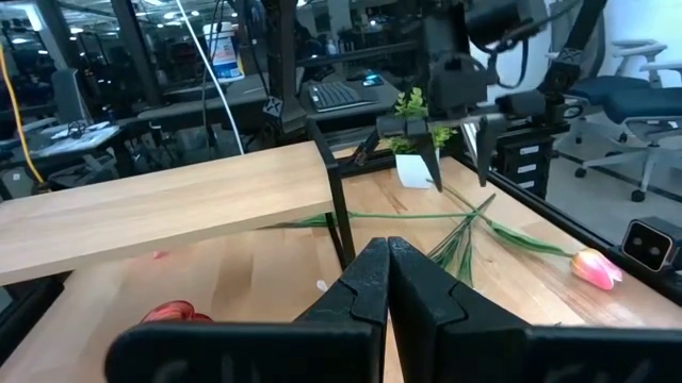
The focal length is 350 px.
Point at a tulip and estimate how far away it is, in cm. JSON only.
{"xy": [593, 267], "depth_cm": 36.4}
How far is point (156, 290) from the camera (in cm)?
46.8
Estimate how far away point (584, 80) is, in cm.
247.0
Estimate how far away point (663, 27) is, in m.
2.090
